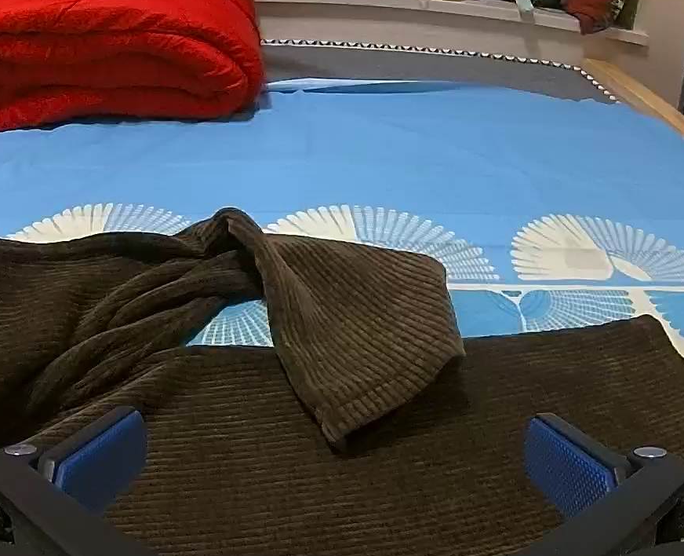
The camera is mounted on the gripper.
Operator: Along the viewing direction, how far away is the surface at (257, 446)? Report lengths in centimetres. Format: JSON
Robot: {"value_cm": 42.5}
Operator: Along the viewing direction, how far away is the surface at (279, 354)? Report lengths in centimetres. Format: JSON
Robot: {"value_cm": 47.9}
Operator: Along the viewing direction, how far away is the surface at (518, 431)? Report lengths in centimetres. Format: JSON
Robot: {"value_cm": 43.9}
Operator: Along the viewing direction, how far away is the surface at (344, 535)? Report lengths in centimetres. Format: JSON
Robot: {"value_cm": 36.3}
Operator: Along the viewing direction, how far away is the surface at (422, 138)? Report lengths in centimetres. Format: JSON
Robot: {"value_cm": 91.3}
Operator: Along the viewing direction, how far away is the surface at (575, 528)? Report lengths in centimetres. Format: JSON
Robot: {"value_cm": 6.8}
